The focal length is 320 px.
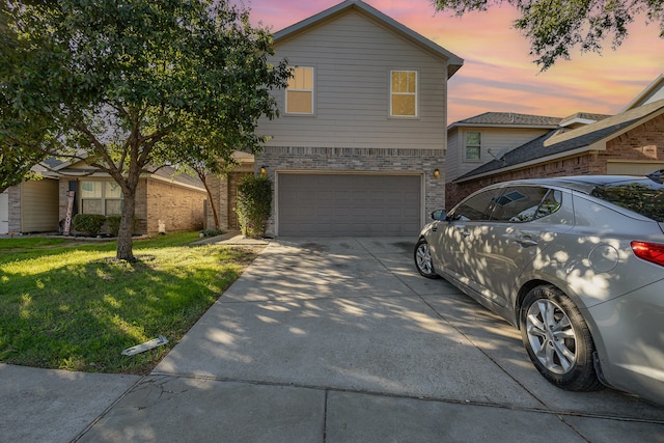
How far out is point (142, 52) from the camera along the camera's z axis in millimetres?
5418

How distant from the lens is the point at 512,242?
3.09 metres

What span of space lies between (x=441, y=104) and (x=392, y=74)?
194 centimetres

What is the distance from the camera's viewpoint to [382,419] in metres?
2.06

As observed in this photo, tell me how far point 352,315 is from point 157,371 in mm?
2038

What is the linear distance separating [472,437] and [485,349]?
4.14ft

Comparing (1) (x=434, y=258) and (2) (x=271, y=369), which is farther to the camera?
(1) (x=434, y=258)

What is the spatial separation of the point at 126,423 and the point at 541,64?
1112 cm

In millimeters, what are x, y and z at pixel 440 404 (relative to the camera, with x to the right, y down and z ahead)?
(743, 1252, 2227)

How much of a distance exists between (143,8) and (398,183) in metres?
8.38

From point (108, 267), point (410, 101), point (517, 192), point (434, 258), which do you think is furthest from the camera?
point (410, 101)

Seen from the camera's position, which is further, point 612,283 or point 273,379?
point 273,379

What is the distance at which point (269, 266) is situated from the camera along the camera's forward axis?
643 centimetres

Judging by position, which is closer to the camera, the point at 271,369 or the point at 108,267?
the point at 271,369

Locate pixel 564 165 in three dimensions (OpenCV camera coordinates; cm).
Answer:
(712, -171, 993)

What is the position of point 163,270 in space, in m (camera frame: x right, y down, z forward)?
(-3.13, 0.90, 6.02)

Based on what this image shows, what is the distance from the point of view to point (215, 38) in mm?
6391

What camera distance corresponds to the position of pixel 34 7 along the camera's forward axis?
5.48 metres

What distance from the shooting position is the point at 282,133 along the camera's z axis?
10695mm

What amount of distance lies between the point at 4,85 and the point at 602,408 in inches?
291

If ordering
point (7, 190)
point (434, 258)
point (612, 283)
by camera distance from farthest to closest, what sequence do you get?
point (7, 190) > point (434, 258) > point (612, 283)

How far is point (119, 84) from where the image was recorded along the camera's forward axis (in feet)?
16.1

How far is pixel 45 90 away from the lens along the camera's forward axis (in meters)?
4.69
